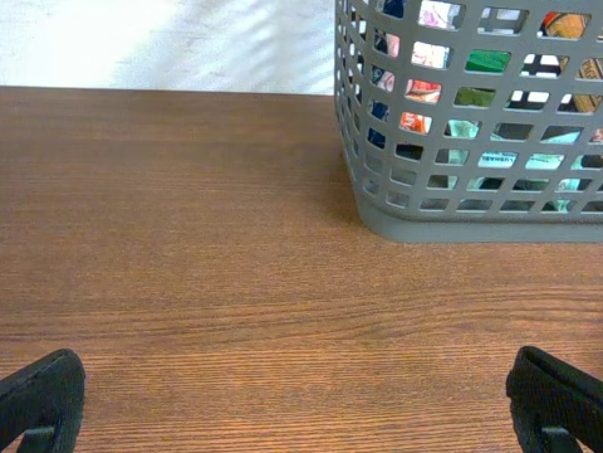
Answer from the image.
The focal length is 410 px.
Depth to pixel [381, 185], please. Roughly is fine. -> I'd say 0.32 metres.
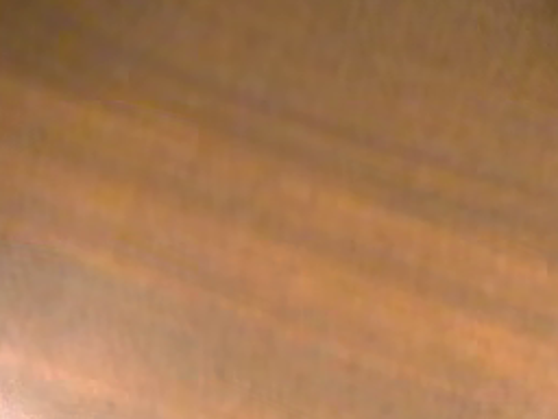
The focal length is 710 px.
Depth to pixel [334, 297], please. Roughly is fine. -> I'd say 0.45 metres.
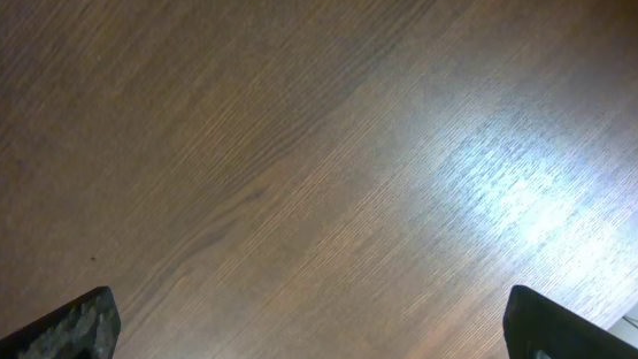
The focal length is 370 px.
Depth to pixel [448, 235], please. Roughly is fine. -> I'd say 0.35 metres.
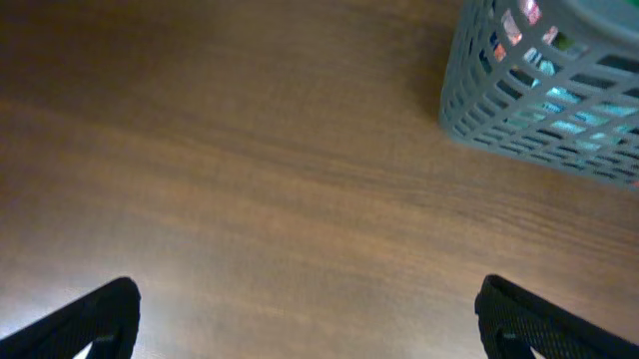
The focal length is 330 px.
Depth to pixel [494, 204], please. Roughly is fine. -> I'd say 0.42 metres.
